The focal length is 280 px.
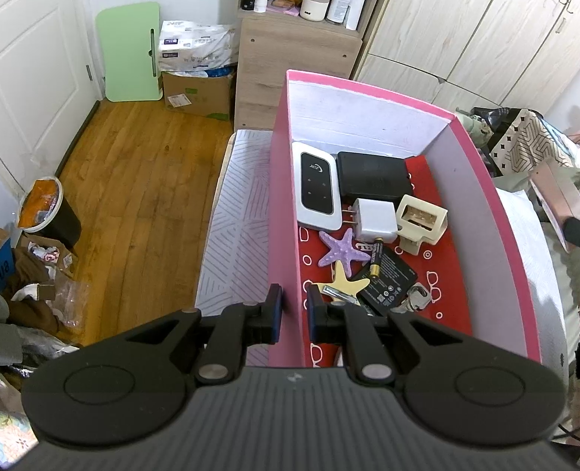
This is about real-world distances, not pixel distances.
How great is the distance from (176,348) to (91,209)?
1.205m

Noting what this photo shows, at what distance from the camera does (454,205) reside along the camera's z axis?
26.2 centimetres

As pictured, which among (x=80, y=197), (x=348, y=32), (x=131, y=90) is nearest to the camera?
(x=348, y=32)

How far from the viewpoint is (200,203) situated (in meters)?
1.046

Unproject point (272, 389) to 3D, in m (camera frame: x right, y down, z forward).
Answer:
(-0.004, 0.035, 0.056)

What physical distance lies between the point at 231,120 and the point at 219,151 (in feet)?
0.707

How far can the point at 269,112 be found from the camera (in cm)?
115.6

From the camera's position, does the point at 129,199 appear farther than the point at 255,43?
Yes

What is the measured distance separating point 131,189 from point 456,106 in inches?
58.89

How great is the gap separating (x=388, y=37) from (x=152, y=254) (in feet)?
3.863

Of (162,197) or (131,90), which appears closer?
(162,197)

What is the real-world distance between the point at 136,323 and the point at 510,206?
1.065 meters

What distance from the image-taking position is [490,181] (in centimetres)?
21.4

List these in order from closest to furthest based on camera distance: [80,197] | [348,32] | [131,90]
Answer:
[348,32]
[80,197]
[131,90]

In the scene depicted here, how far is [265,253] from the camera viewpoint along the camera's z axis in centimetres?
23.4

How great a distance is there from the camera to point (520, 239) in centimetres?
35.0

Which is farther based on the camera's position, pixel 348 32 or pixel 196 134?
pixel 196 134

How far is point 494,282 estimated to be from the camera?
0.655ft

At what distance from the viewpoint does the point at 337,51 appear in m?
0.870

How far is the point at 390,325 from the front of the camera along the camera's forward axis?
8.3cm

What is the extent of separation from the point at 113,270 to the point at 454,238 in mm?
1029

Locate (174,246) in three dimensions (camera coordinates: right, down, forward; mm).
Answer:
(-420, 41, 948)

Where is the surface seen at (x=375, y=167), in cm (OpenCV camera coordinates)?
(9.4, -7.5, 29.1)
